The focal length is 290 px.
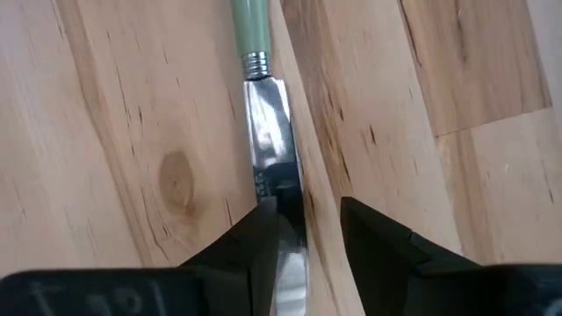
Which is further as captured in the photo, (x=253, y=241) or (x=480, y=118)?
(x=480, y=118)

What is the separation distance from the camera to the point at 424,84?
0.357 ft

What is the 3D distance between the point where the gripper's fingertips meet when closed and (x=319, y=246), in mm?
20

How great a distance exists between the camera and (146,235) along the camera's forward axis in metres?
0.127

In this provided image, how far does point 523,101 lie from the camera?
0.343ft

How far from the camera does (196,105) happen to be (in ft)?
0.397

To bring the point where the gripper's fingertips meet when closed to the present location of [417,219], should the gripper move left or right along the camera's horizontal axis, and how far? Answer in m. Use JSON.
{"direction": "right", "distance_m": 0.041}

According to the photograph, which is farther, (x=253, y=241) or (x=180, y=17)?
(x=180, y=17)

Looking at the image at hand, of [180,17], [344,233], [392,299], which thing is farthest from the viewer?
[180,17]

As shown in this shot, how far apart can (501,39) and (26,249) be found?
0.737 feet

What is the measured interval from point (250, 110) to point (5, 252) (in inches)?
5.54

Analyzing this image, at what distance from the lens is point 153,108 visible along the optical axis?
123 millimetres

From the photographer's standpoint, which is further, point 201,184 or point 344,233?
point 201,184

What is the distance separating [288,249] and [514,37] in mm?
116

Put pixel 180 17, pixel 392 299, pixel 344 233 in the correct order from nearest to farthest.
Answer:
1. pixel 392 299
2. pixel 344 233
3. pixel 180 17

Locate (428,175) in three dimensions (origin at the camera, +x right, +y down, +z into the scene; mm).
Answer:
(55, 7, 111)

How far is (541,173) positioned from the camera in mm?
105

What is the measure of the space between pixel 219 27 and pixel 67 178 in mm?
99

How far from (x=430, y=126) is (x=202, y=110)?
0.092 meters

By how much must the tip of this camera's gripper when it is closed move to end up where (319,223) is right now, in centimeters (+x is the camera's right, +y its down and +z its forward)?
(0.3, 0.9, 0.8)

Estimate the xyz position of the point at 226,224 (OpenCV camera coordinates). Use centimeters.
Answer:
(-2.6, 2.9, 12.2)

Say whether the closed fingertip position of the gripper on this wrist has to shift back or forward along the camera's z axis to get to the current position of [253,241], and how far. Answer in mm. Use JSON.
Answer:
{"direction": "back", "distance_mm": 41}

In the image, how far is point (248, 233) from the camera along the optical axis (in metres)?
0.073

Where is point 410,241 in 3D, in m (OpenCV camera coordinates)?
(0.030, 0.020, 0.069)

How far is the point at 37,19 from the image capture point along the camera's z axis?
0.128m

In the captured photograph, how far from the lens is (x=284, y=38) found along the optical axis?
0.376ft

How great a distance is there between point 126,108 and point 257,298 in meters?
0.103
